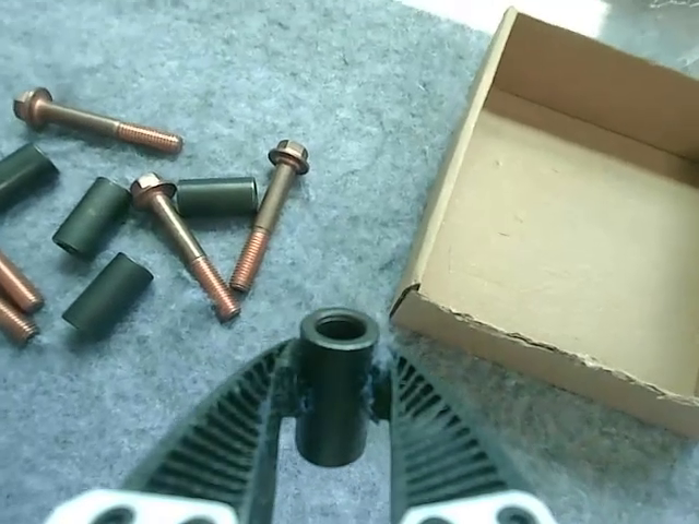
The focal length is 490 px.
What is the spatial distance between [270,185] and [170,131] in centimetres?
6.0

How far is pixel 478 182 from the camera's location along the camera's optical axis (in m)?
0.26

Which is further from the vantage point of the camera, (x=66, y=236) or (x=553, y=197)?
(x=553, y=197)

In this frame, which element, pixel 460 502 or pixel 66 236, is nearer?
pixel 460 502

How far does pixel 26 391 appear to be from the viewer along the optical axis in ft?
0.64

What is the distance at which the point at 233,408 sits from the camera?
0.10m

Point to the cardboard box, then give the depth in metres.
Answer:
(567, 239), 0.249 metres

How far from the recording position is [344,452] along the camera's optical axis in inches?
4.71

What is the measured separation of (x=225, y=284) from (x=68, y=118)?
0.361ft

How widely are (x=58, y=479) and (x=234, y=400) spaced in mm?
136

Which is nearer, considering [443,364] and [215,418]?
[215,418]

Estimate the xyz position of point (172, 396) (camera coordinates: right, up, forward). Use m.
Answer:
(-0.078, -0.055, 0.202)

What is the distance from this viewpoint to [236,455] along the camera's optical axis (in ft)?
0.29

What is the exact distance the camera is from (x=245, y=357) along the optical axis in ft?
0.69

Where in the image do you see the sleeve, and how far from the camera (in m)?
(336, 382), 0.110 m

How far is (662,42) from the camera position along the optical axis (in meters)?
0.31

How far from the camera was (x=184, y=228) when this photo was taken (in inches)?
8.68

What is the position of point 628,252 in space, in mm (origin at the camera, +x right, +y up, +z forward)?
(134, 5, 250)

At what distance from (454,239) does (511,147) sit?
0.214 feet
